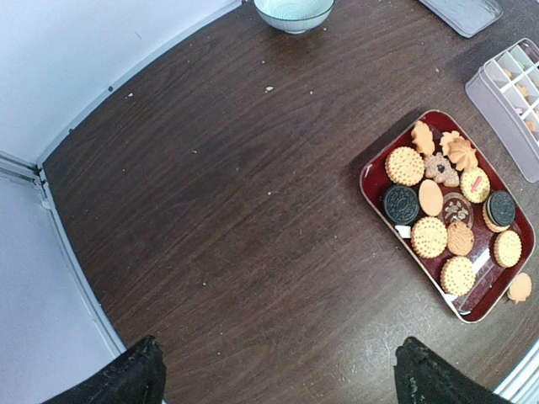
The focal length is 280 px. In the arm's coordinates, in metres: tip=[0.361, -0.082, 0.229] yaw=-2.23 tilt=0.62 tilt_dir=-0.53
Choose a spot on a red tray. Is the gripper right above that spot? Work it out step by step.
Red tray: pixel (470, 307)
Spot straight below the gripper: (298, 295)
Gap right in the picture ≈ 0.219 m
Gap up in the picture ≈ -0.031 m
Picture right, in the arm's axes = (cos(yaw), sin(yaw)) = (cos(-2.23), sin(-2.23)) = (-0.612, -0.790)
Picture up, in the arm's axes = (-sin(yaw), cos(yaw)) = (0.790, -0.612)
Move = gap right * picture right + gap up * picture up = 0.219 * (-0.612, -0.790) + (-0.031) * (0.790, -0.612) = (-0.159, -0.154) m
New position = tip + move = (0.361, -0.082) + (-0.159, -0.154) = (0.202, -0.236) m
Length of the move = sqrt((-0.159)^2 + (-0.154)^2) = 0.221 m
Lined up (within 0.02 m)? 0.221 >= 0.02, so no
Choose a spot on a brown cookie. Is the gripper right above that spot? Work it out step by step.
Brown cookie: pixel (459, 233)
Spot straight below the gripper: (298, 295)
Gap right in the picture ≈ 0.198 m
Gap up in the picture ≈ 0.063 m
Picture right, in the arm's axes = (cos(yaw), sin(yaw)) = (cos(-2.23), sin(-2.23)) = (-0.612, -0.790)
Picture up, in the arm's axes = (-sin(yaw), cos(yaw)) = (0.790, -0.612)
Move = gap right * picture right + gap up * picture up = 0.198 * (-0.612, -0.790) + 0.063 * (0.790, -0.612) = (-0.071, -0.195) m
New position = tip + move = (0.361, -0.082) + (-0.071, -0.195) = (0.290, -0.277) m
Length of the move = sqrt((-0.071)^2 + (-0.195)^2) = 0.208 m
Lined up (within 0.02 m)? 0.208 >= 0.02, so no
